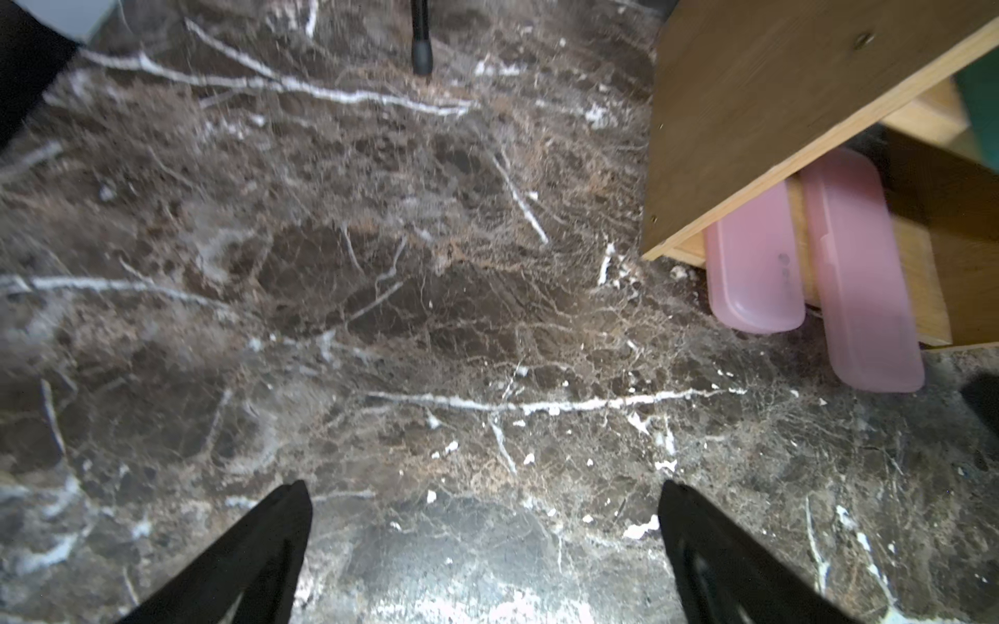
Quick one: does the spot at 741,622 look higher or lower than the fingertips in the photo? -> lower
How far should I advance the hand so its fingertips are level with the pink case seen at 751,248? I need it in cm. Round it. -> 20 cm
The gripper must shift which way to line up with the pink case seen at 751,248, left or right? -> right
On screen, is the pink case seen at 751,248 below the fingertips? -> no
